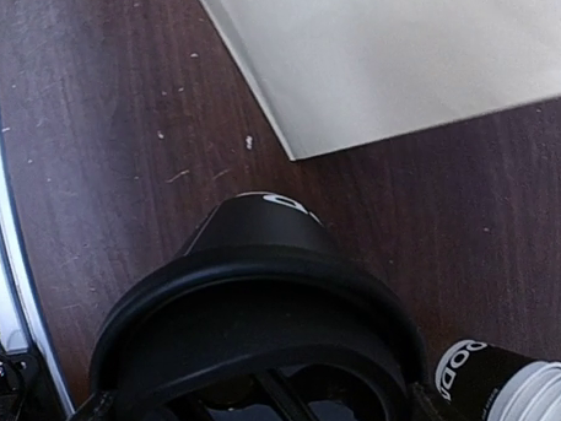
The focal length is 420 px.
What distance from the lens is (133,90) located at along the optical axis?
0.28 m

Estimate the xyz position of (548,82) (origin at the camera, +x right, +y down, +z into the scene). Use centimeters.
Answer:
(6.1, -2.8, 7.7)

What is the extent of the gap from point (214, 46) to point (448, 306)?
0.978 feet

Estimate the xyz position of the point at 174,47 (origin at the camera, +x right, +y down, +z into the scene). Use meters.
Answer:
(-0.077, -0.120, 0.283)

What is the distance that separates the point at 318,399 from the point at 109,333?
0.157 ft

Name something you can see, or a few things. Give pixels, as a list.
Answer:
- black lid [252, 373]

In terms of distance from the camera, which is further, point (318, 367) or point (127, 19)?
point (127, 19)

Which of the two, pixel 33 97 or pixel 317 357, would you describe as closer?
pixel 317 357

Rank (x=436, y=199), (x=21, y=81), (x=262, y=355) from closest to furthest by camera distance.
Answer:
(x=262, y=355) → (x=21, y=81) → (x=436, y=199)

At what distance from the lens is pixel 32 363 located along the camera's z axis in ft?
0.87

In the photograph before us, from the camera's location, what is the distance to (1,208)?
259 mm

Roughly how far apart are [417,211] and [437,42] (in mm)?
253

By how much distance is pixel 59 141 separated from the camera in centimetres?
26.7

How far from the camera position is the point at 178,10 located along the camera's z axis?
281 millimetres

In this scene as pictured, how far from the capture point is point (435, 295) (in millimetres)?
349

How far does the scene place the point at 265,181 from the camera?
30.6 centimetres

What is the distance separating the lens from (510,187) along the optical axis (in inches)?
14.33

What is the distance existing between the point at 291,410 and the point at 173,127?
0.24m
